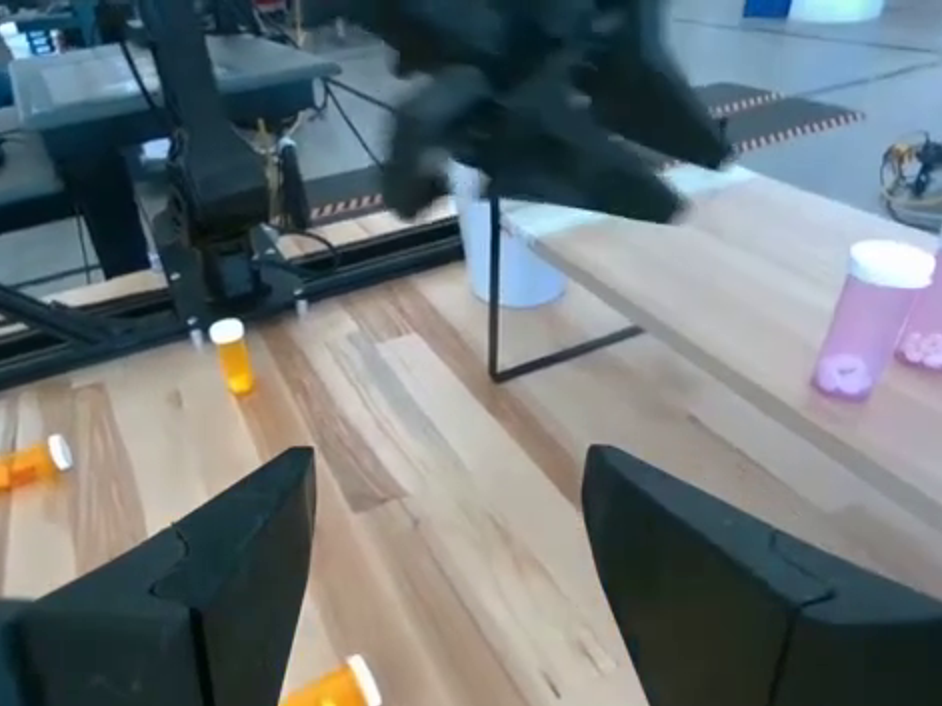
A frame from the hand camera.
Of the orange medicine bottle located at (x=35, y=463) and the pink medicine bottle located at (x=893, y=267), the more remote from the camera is the orange medicine bottle.
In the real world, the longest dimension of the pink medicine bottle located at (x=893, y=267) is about 2.6 in.
